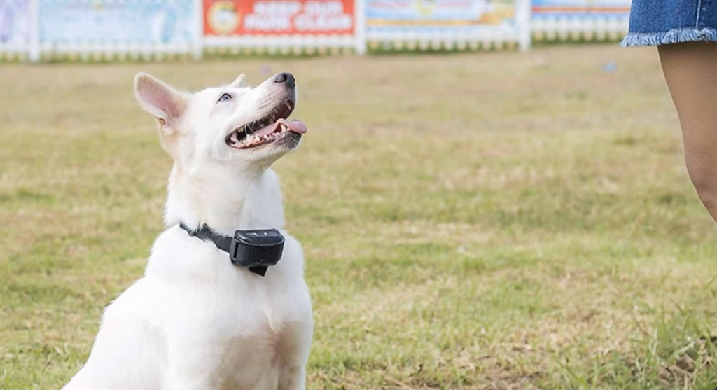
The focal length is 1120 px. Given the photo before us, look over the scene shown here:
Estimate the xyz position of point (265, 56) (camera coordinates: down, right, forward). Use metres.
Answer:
(-2.38, -1.60, 19.19)

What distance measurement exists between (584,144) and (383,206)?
285 centimetres

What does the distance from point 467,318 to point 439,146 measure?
482 cm

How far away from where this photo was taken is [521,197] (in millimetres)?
7891

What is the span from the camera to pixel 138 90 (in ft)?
11.3

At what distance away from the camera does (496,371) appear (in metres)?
4.60

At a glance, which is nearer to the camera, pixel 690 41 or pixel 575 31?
pixel 690 41

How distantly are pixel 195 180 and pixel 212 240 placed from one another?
0.67 ft

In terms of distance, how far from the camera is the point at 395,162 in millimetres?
9234

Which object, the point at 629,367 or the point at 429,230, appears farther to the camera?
the point at 429,230

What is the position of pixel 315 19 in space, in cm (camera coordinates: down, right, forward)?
(-303, -74, 1933)

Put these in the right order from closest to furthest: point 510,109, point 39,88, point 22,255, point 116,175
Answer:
point 22,255, point 116,175, point 510,109, point 39,88

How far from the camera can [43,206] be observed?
7.75m

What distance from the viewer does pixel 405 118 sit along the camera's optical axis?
39.6 feet

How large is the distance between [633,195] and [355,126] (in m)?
4.18

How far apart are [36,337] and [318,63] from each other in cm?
1332

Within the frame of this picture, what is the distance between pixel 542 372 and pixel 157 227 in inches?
134

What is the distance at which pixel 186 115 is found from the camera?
3516 mm

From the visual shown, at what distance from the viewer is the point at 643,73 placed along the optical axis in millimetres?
15406

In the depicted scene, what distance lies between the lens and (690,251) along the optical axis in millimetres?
6516

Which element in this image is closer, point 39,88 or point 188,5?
point 39,88

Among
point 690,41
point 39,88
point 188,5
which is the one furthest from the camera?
point 188,5

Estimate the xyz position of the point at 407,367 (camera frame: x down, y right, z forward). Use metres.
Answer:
(0.71, 0.20, 4.60)
